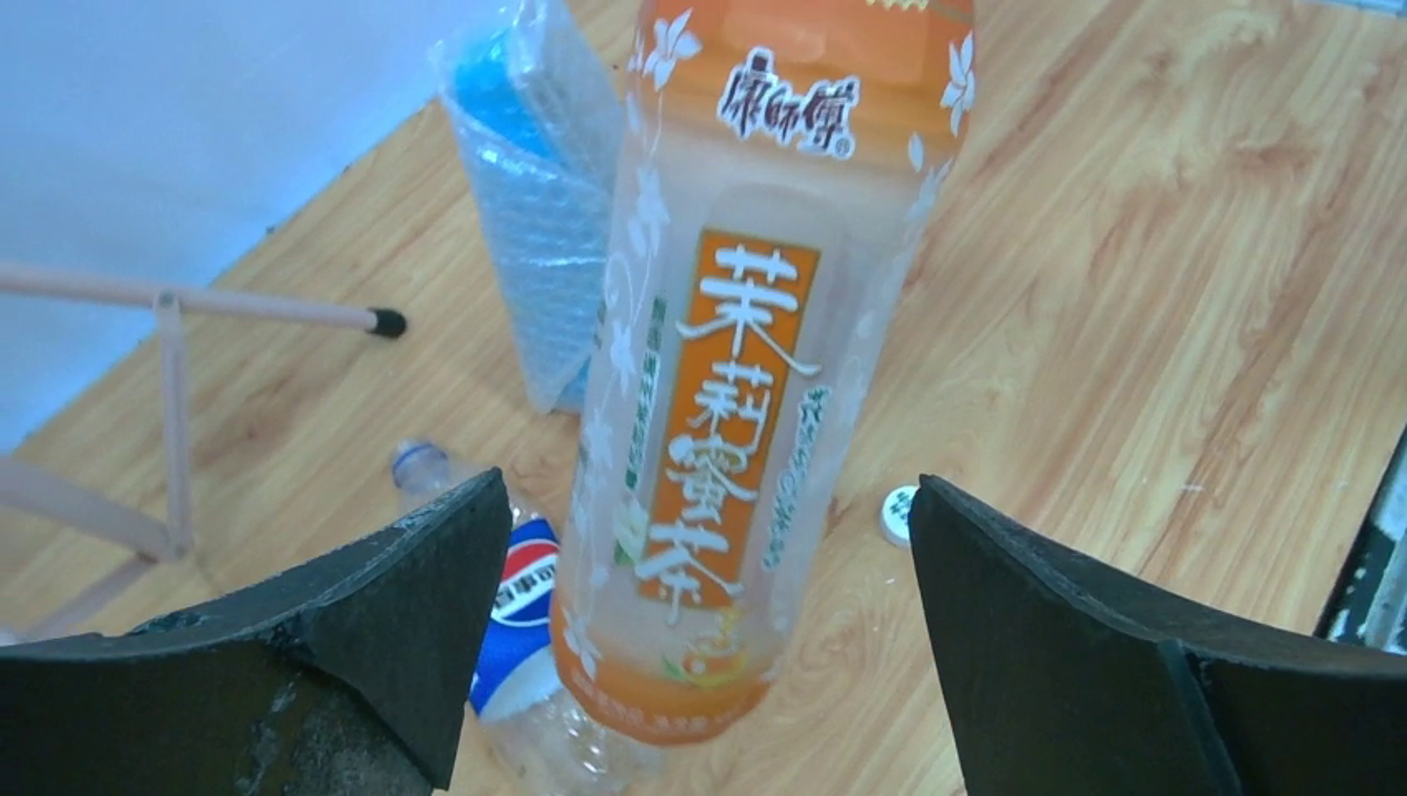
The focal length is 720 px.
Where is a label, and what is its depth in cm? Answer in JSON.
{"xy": [510, 684], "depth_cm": 31.5}
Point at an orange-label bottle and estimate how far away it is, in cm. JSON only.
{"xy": [798, 98], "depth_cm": 11.1}
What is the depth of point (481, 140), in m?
0.292
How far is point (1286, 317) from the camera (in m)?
0.386
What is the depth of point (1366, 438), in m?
0.348
